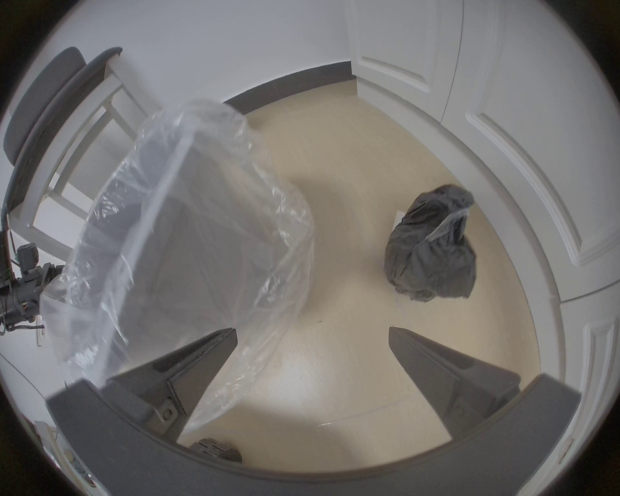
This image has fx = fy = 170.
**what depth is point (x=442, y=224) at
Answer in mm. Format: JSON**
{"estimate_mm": 106}

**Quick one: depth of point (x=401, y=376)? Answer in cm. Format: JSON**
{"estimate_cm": 18.9}

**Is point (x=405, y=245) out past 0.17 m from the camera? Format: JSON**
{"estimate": false}

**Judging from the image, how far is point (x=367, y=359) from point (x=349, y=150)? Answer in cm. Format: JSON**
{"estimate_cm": 42.8}

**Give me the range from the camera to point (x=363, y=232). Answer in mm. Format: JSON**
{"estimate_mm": 283}

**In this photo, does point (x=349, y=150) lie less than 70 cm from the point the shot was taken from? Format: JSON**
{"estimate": true}

